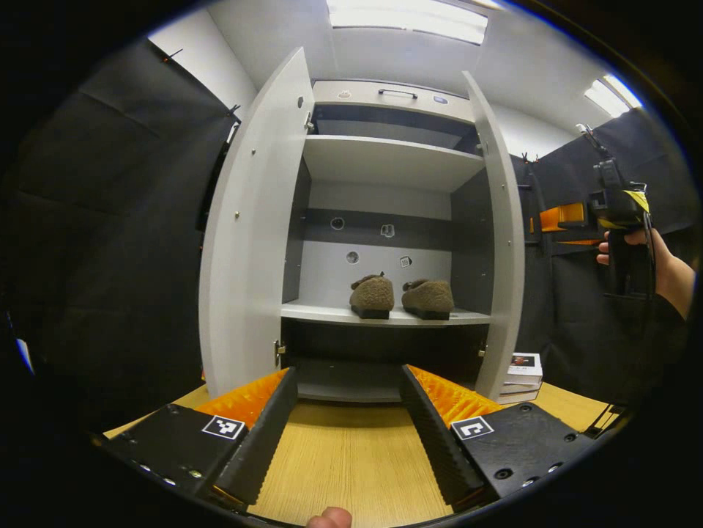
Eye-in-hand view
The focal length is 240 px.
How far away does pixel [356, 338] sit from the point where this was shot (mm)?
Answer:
735 mm.
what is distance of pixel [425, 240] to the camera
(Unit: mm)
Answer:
796 mm.
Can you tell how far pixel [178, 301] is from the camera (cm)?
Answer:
77.2 cm.
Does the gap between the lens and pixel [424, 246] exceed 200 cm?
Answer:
No.
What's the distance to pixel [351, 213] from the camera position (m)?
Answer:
0.799 m.
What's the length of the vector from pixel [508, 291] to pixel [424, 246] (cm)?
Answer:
40.7 cm.
